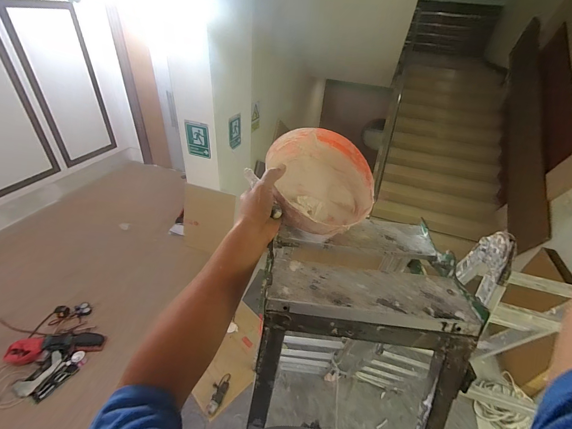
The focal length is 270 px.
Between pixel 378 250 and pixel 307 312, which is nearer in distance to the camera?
pixel 307 312

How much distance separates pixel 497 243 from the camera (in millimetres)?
673

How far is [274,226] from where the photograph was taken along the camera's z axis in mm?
435

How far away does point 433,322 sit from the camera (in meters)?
0.348

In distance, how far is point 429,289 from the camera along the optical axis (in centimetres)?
39.7

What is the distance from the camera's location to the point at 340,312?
13.82 inches

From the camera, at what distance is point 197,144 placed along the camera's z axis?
2736 millimetres

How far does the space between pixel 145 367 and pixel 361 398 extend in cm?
236.7

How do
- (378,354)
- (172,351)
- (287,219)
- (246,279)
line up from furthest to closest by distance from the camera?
(378,354) → (287,219) → (246,279) → (172,351)

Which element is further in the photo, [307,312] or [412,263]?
[412,263]

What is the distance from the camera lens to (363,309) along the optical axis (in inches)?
13.88

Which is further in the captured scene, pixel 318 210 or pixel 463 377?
pixel 318 210

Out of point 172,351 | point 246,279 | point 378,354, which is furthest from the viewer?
point 378,354

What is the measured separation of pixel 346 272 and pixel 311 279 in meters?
0.062

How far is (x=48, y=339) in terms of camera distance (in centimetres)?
212.8

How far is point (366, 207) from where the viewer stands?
519 millimetres

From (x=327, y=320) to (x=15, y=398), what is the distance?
2.702m

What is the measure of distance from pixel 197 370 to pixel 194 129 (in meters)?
2.651

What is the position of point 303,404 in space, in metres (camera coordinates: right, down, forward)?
(0.141, 1.506, 2.171)

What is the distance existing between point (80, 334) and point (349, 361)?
2199 mm

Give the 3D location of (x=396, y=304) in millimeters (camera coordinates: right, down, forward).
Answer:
(147, 120, 364)

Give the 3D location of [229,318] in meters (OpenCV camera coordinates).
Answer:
(-0.081, 0.150, 0.396)

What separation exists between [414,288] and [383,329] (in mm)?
81
